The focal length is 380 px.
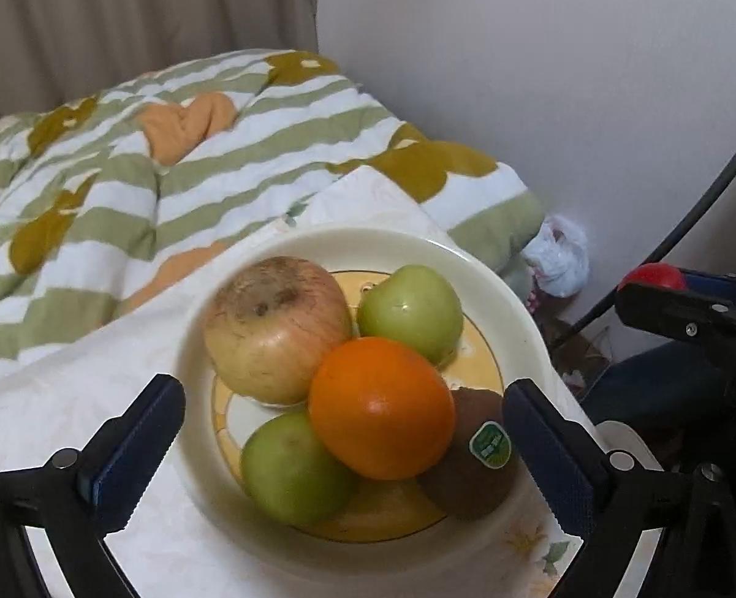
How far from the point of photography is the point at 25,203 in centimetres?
50.1

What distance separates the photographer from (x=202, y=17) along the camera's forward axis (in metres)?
0.872

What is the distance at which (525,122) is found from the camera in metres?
0.624

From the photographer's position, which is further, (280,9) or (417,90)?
(280,9)

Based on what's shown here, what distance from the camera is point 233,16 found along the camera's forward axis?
0.943m

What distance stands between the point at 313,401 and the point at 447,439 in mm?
52

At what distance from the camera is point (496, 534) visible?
136 millimetres

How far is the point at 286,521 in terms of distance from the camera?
5.30 inches

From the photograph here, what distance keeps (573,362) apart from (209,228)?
0.731 m

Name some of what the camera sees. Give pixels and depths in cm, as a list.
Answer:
- kiwi (477, 465): 14.2 cm
- striped quilt (102, 190): 45.6 cm
- blotchy apple (274, 325): 14.9 cm
- orange (382, 407): 12.2 cm
- cream plate (502, 295): 20.9 cm

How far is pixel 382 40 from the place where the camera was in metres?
0.806

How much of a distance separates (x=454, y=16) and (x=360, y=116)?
1.006 feet

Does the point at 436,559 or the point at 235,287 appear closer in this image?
the point at 436,559

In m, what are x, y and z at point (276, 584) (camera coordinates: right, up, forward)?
(-0.042, -0.142, 0.143)

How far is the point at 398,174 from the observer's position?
1.512ft

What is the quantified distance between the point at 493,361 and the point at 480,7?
0.691 m

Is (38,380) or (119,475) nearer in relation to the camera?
(119,475)

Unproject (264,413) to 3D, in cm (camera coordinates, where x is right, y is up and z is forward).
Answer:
(-5.4, -6.2, 18.9)
